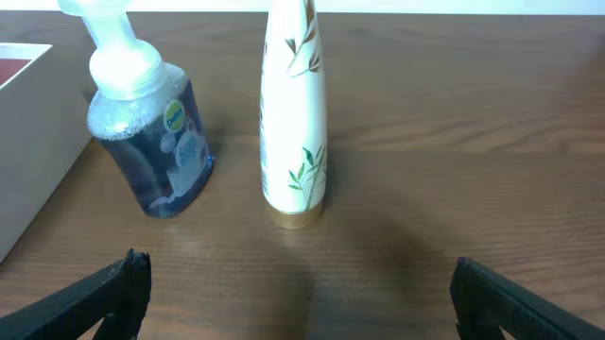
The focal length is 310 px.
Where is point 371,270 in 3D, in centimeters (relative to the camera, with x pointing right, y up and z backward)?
(5.2, -7.5, -22.4)

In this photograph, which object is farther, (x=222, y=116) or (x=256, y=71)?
(x=256, y=71)

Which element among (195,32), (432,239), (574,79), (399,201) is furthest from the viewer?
(195,32)

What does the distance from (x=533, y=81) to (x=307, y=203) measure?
0.368 metres

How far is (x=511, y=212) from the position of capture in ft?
0.845

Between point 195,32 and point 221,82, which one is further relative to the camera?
point 195,32

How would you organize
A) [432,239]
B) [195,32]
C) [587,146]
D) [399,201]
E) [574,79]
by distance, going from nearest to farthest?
[432,239], [399,201], [587,146], [574,79], [195,32]

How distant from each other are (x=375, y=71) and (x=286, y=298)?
0.316m

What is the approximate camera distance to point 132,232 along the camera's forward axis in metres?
0.246

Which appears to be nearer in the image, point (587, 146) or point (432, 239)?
point (432, 239)

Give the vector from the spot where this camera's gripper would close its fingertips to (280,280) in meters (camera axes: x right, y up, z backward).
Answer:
(-0.014, -0.046, -0.125)

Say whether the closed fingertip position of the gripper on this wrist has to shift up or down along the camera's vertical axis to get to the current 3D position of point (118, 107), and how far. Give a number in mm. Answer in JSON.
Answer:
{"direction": "up", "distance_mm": 73}

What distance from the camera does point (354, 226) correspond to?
0.249 metres

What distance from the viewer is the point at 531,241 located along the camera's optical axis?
24.0 cm

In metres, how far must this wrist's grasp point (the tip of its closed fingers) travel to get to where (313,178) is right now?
0.118

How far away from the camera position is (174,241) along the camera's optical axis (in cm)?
24.1

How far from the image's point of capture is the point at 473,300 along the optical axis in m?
0.084

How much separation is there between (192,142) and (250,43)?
0.906 ft

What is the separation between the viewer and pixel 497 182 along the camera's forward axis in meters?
0.280

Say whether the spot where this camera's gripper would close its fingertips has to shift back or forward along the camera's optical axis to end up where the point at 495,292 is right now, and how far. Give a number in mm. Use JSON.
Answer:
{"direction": "back", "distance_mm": 21}

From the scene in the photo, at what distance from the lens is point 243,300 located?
210 millimetres

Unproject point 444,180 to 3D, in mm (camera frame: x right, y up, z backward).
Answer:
(133, -11, -281)

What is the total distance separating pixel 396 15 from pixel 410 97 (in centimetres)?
24.6

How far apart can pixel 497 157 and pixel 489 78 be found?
151 mm

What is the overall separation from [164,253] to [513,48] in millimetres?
534

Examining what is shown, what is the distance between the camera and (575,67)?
41.6cm

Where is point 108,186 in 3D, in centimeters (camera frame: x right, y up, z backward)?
(-17.4, -1.6, -27.7)
